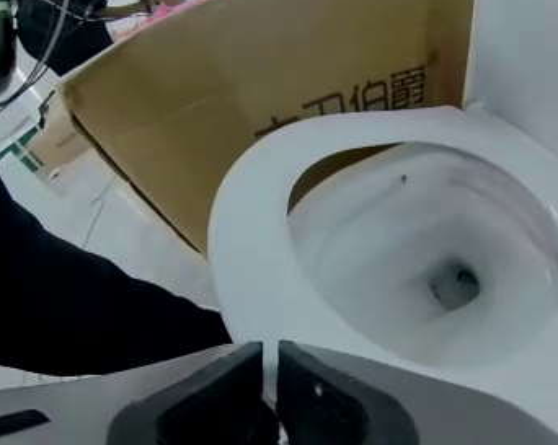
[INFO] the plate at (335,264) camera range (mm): not found
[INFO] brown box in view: true
